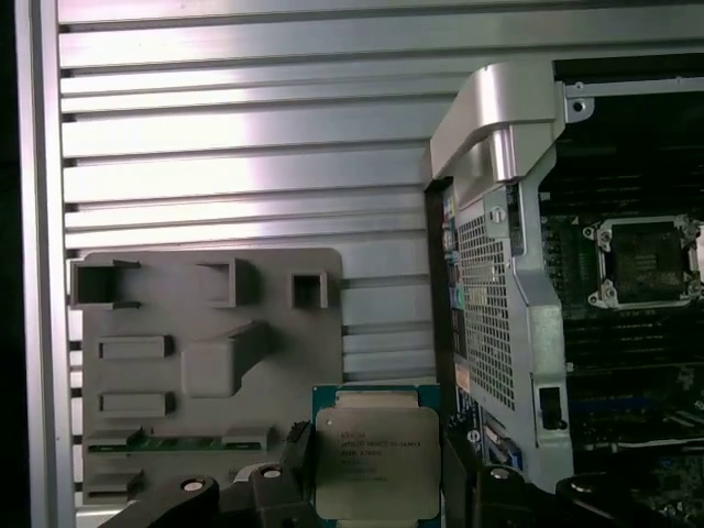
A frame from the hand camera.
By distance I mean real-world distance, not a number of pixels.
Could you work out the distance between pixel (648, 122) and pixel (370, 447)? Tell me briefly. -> Between pixel (648, 122) and pixel (370, 447), the distance is 0.264 m.
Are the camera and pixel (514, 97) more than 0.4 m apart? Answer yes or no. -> No
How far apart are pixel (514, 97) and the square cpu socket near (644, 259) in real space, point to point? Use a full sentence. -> A string stretched from pixel (514, 97) to the square cpu socket near (644, 259) would measure 0.233 m.
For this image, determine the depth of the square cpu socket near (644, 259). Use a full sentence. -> In camera coordinates, the square cpu socket near (644, 259) has a depth of 0.358 m.
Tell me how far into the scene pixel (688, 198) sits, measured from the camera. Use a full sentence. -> In this image, the depth of pixel (688, 198) is roughly 0.359 m.
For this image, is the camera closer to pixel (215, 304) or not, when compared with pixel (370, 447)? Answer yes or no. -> No
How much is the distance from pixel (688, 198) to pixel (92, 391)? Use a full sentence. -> Taking depth into account, pixel (688, 198) and pixel (92, 391) are 0.524 m apart.
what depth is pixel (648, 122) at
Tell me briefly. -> Pixel (648, 122) has a depth from the camera of 0.269 m.
